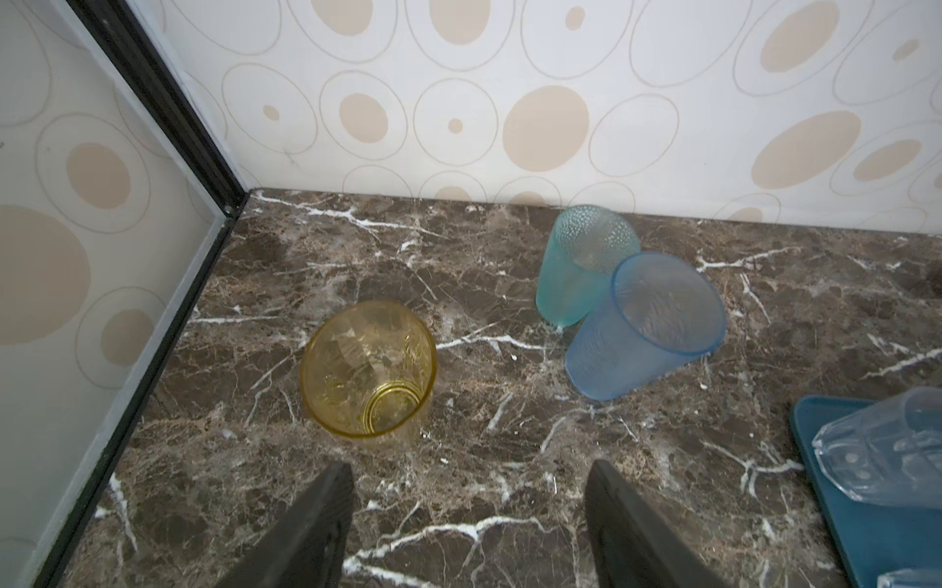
What side-to-side motion aligns the claw with the frosted tumbler at pixel x=675, y=309 in mm? A rough figure will do. Leave out the unit. Positive means right.
+172

How far to go forward till I'm level with the frosted tumbler at pixel x=675, y=309 in mm? A rough figure will do. Leave out the unit.
175

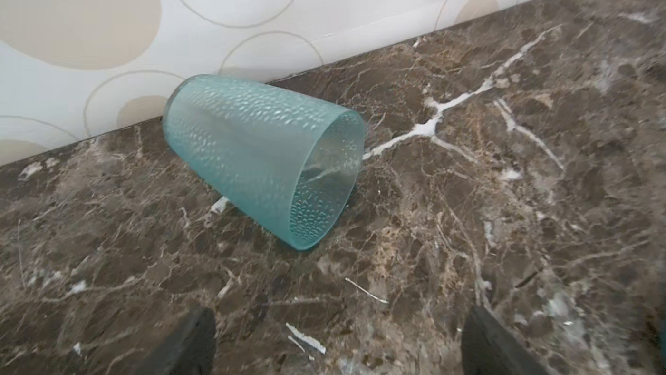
What side-to-side motion aligns the claw with the frosted tumbler at pixel x=273, y=144 in mm? A rough figure will do. Leave out the unit. Use signs: + is right.
-33

How far to go forward till I'm level with the frosted tumbler at pixel x=273, y=144 in mm? A rough figure will do. Leave out the unit.
82

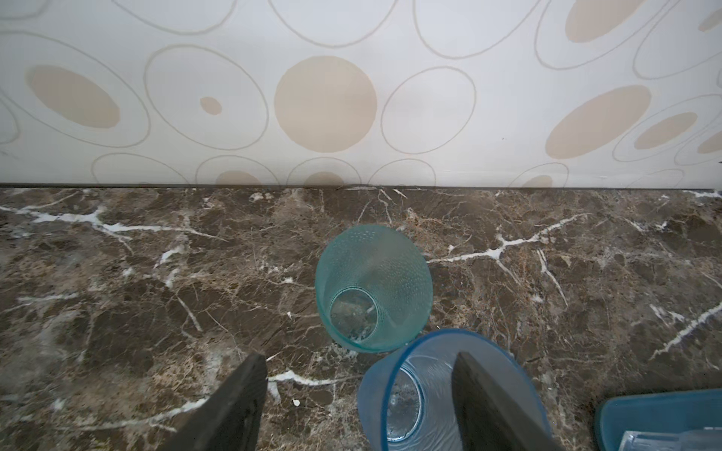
How far to go forward till I'm level with the frosted tumbler at pixel x=359, y=321 in mm? A rough figure will do. Leave out the unit.
131

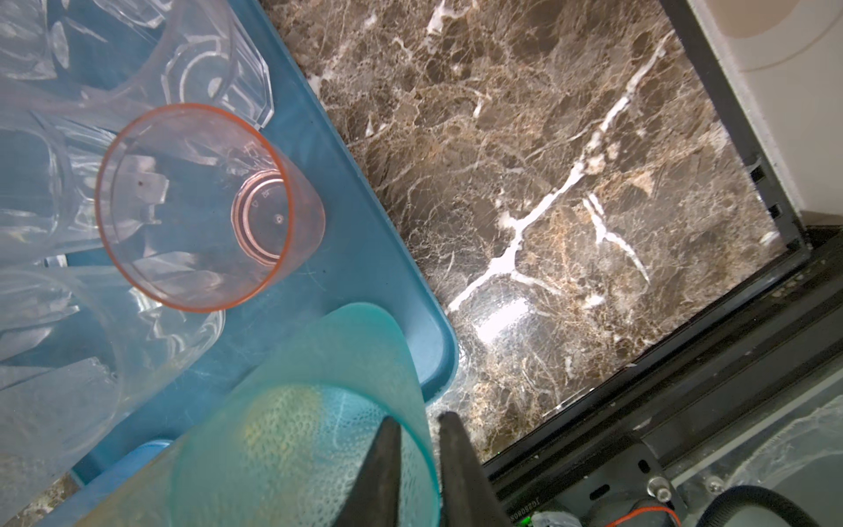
How far to go forward till I'm level with the blue tray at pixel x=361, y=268 in mm? A rough figure will do. Leave out the unit.
110

